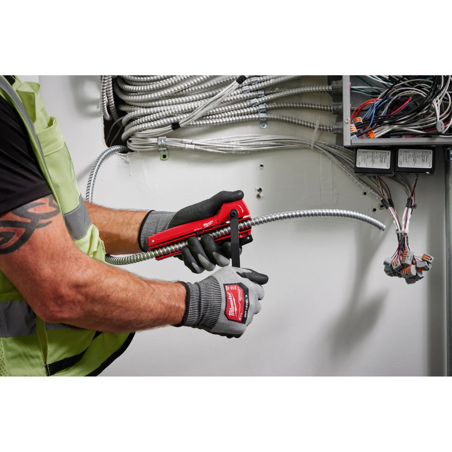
1. Estimate the physical length of the glove cuff at x=202, y=304 from the picture.
A. 3.9 centimetres
B. 9.9 centimetres
C. 6.2 centimetres
D. 15.8 centimetres
B.
2. Work out which of the glove cuff at x=202, y=304 and the white electrical cable bundle at x=268, y=143 is closer to the camera.
A. the white electrical cable bundle
B. the glove cuff
B.
3. What's the minimum gripper opening that fits around the flexible metal conduit at x=223, y=229?
A. 9.3 centimetres
B. 5.0 centimetres
C. 1.5 centimetres
D. 2.7 centimetres
C.
4. From this vantage point, how far off is the blue wire at x=372, y=115?
A. 127.6 centimetres
B. 317.0 centimetres
C. 201.1 centimetres
A.
5. Please, the length of the red cable cutter tool?
A. 39.6 centimetres
B. 11.9 centimetres
C. 72.2 centimetres
D. 21.7 centimetres
D.
